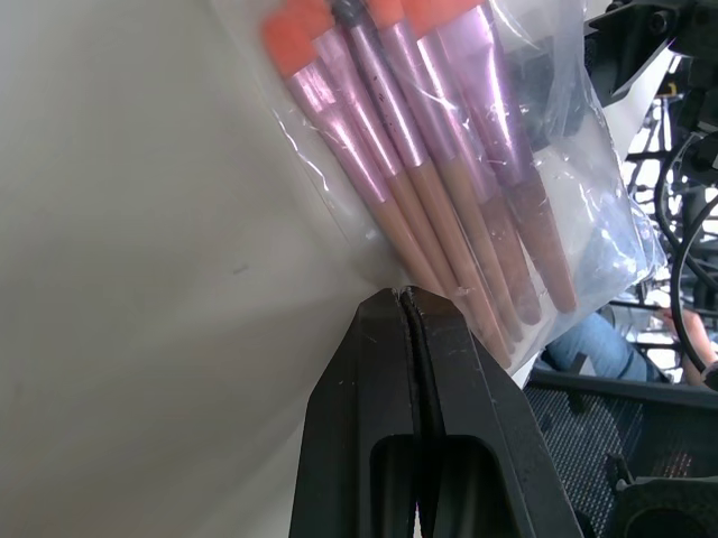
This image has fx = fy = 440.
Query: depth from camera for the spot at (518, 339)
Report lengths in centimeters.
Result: around 12.1 centimeters
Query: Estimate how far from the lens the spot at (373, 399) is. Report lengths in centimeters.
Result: around 6.2 centimeters
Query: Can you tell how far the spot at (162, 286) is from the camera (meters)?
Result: around 0.070 meters
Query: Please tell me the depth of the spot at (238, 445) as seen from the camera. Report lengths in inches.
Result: around 3.1 inches
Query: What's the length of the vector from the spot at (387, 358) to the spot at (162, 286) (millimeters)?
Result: around 37 millimeters
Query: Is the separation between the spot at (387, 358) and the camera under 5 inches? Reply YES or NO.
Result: YES
